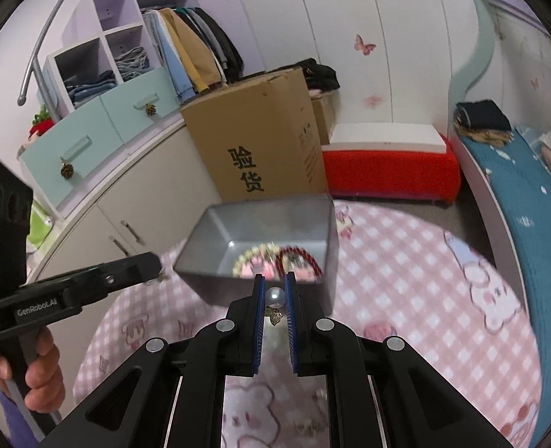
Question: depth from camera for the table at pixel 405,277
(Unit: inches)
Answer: 7.6 in.

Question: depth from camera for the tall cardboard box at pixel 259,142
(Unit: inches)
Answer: 31.1 in.

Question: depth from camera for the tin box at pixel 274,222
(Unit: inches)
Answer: 9.9 in.

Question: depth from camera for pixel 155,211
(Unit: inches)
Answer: 30.5 in.

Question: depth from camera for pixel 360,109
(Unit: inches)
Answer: 47.2 in.

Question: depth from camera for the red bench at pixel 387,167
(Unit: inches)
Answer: 40.9 in.

